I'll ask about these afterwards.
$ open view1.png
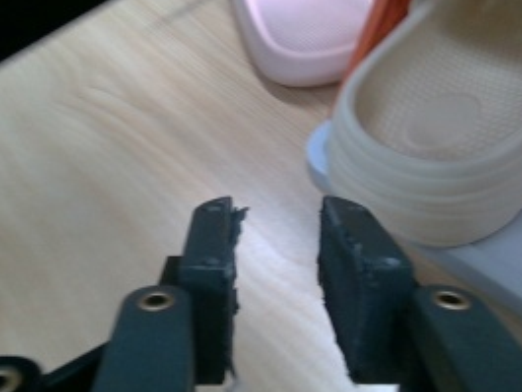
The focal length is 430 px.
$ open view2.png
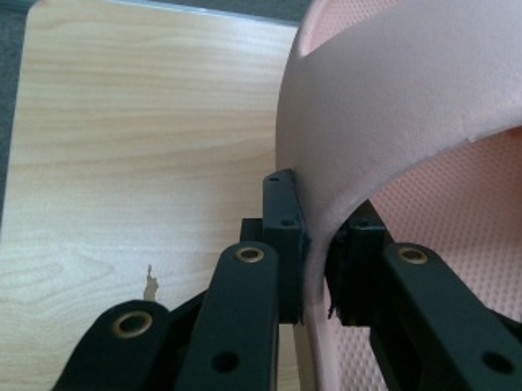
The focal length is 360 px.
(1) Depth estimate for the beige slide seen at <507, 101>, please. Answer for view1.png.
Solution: The camera depth at the beige slide seen at <507, 101> is 185 mm.
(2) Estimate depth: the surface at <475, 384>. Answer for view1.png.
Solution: The camera is separated from the surface at <475, 384> by 54 mm.
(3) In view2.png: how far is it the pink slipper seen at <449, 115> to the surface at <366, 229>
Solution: The pink slipper seen at <449, 115> and the surface at <366, 229> are 29 mm apart.
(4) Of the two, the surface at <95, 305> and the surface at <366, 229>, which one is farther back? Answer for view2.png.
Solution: From the camera's viewpoint, the farther of the surface at <95, 305> and the surface at <366, 229> is the surface at <95, 305>.
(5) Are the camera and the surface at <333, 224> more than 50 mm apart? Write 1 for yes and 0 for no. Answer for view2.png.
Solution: 1
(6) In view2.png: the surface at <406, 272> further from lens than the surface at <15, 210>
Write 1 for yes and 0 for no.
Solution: 0
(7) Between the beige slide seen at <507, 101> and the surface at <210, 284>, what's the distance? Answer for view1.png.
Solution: distance from the beige slide seen at <507, 101> to the surface at <210, 284> is roughly 167 mm
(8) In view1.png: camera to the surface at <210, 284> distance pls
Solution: The distance from the camera to the surface at <210, 284> comes out to 76 mm.
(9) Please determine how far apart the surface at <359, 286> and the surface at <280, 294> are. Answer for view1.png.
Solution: The actual distance between the surface at <359, 286> and the surface at <280, 294> is close to 120 mm.
